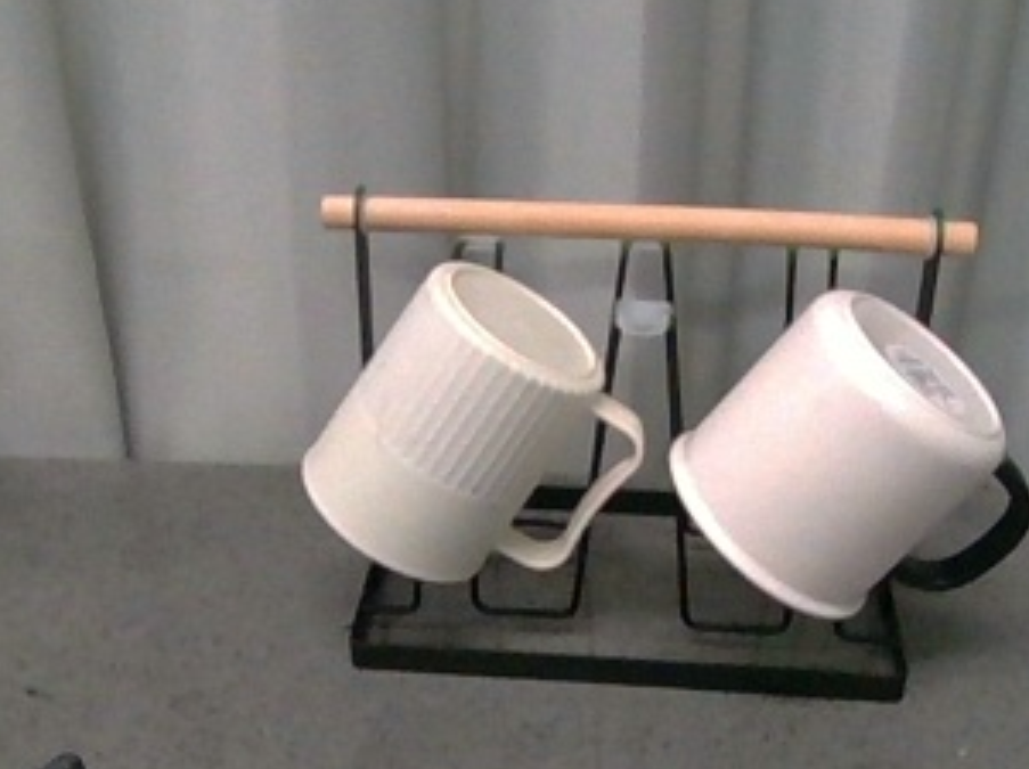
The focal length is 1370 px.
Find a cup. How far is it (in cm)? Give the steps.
Location: (425, 469)
Endpoints: (391, 569), (569, 319)
Span in pixels = sqrt((569 - 391)^2 + (569 - 319)^2) = 307 px
Physical span ≈ 11.6 cm
Distance = focal length * physical span / span in pixels = 1370 * 11.6 / 307 = 51.8 cm
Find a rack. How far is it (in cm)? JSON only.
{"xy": [644, 610], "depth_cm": 59.4}
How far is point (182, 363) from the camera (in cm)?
69.5
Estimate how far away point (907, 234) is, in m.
0.505
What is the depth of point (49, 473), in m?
0.700
